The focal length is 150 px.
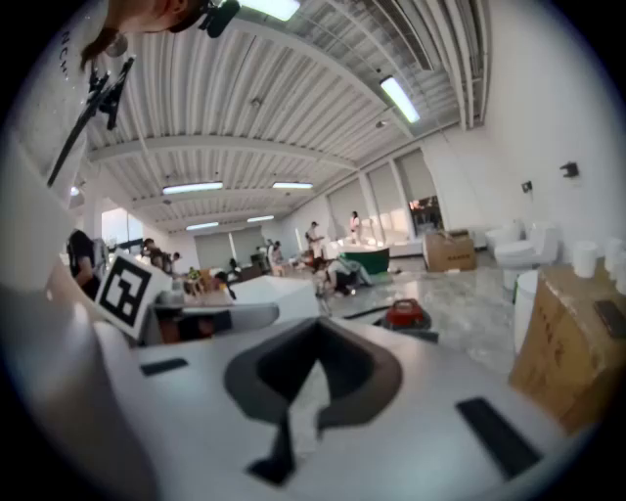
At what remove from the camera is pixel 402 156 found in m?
3.098

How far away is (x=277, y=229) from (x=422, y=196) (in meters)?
5.167

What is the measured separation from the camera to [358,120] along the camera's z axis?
215.8cm

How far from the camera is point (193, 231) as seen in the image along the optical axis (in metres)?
4.707

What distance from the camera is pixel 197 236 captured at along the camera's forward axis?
487.2cm

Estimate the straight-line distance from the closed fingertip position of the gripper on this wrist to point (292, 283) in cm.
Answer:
154.3

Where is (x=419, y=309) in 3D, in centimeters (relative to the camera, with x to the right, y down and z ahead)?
(60.4, 37.5, 73.0)

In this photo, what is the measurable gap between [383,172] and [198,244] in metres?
6.943

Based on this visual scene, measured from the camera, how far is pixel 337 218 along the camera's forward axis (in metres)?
5.050

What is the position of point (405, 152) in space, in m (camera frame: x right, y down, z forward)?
(2.170, -2.319, 2.930)

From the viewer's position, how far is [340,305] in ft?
6.422

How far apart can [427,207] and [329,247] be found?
3069 millimetres

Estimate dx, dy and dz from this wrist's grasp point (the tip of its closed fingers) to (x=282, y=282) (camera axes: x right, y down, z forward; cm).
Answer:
(-41.5, 38.1, 162.2)

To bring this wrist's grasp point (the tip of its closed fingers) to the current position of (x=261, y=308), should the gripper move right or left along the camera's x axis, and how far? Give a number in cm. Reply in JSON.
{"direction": "left", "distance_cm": 4.7}

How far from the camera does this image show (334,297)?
228.6 cm

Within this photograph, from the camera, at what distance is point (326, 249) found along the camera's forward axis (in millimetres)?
4991

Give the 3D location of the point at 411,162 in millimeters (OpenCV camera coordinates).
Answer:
(2334, -2072, 2991)

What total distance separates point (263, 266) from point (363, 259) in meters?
4.568

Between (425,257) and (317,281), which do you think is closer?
(425,257)

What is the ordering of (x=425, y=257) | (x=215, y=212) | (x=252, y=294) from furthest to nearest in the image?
(x=215, y=212) → (x=425, y=257) → (x=252, y=294)

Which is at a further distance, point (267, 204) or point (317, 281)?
point (267, 204)

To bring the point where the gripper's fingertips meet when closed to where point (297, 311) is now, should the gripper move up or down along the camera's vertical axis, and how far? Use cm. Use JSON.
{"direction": "down", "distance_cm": 54.9}

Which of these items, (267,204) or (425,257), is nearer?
(425,257)

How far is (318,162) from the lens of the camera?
3505mm

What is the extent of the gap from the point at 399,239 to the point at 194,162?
4998 millimetres

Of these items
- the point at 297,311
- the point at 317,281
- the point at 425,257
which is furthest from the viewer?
the point at 317,281

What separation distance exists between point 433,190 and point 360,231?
7.569 ft
